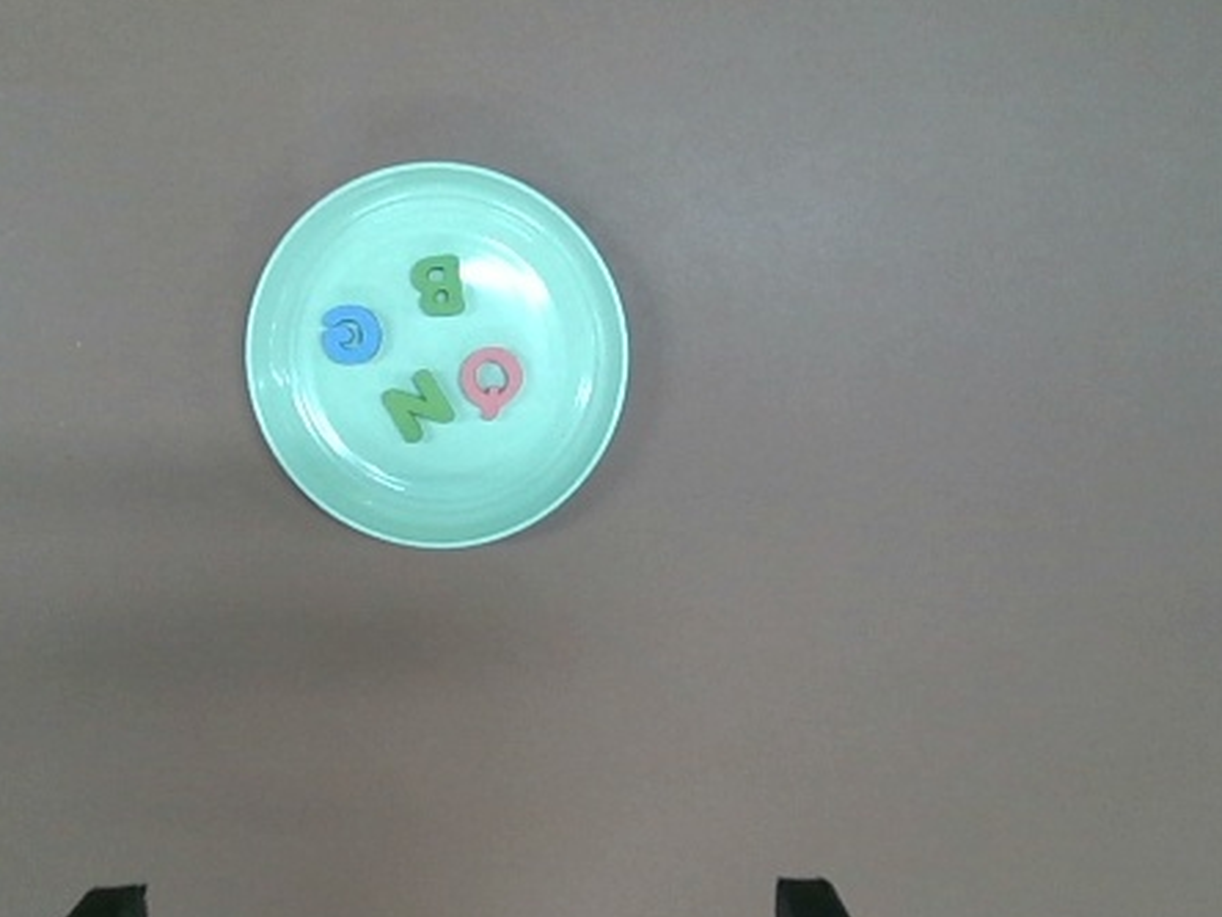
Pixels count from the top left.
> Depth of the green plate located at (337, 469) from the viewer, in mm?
About 577 mm
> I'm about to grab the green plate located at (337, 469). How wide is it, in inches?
About 7.8 in
